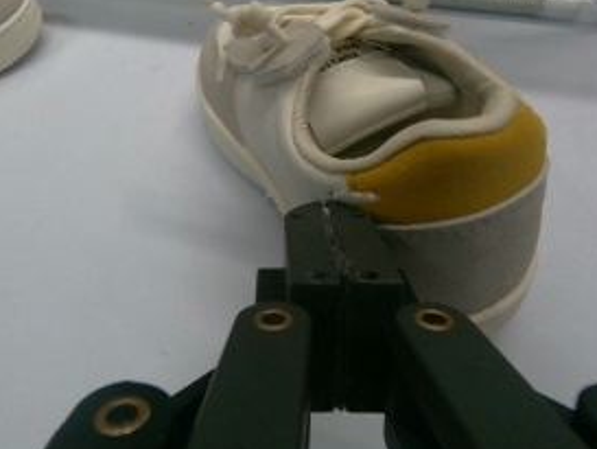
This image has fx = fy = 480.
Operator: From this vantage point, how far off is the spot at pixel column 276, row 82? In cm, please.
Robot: 11.5cm
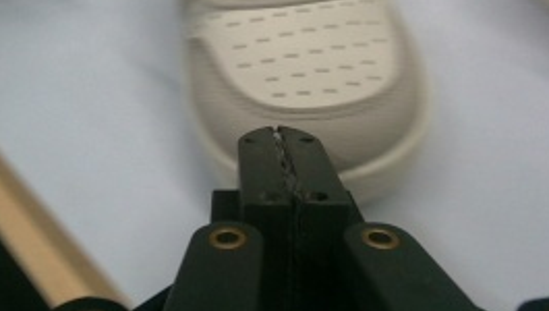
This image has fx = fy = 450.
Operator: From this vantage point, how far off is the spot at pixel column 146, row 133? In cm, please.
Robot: 15.8cm
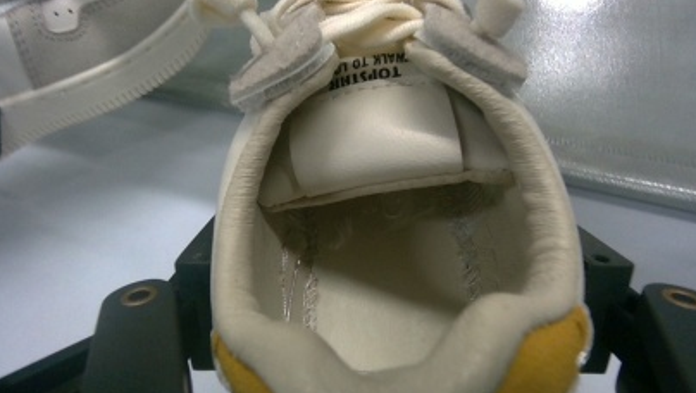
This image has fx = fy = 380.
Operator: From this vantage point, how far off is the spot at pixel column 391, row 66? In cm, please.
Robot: 7.7cm
